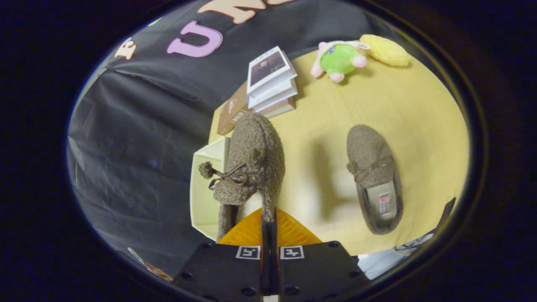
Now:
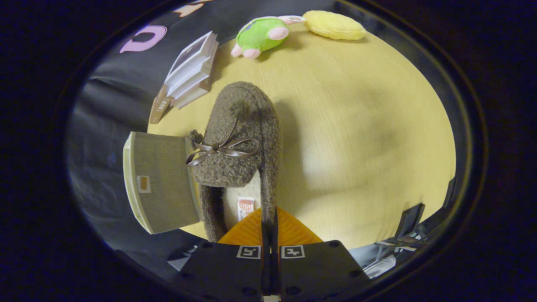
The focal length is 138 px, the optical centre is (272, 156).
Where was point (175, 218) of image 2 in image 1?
hidden
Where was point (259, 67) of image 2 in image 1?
[342, 91]
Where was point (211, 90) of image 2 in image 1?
[297, 107]
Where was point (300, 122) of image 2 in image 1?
[388, 140]
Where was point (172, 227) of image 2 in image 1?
hidden
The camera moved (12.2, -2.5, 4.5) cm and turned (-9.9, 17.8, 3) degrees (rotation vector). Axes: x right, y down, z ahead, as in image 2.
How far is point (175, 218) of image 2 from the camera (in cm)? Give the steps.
Same point in image 1: hidden, so can't triangulate
Depth by eye ~ 23.7 cm
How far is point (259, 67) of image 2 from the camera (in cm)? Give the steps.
Same point in image 1: (342, 91)
Lens distortion: too large to triangulate
Depth by eye ~ 27.1 cm
